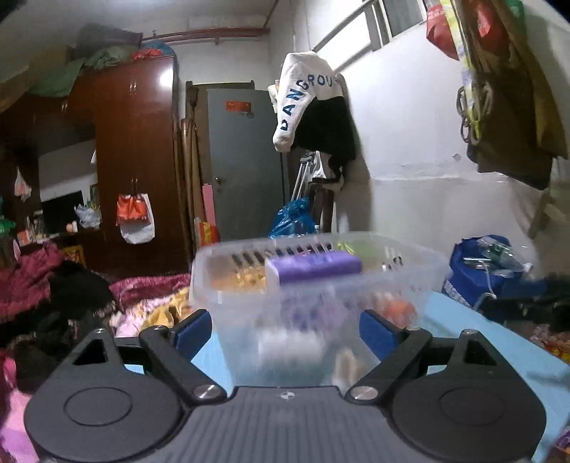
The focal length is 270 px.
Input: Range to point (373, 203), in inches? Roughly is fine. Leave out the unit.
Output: 51
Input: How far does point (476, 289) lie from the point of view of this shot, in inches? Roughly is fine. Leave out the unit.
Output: 23
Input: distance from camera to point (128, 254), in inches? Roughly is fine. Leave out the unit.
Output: 85
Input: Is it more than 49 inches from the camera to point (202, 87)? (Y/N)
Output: Y
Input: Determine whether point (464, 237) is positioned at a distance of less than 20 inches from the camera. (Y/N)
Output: N
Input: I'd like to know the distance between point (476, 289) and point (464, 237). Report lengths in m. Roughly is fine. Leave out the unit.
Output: 0.27
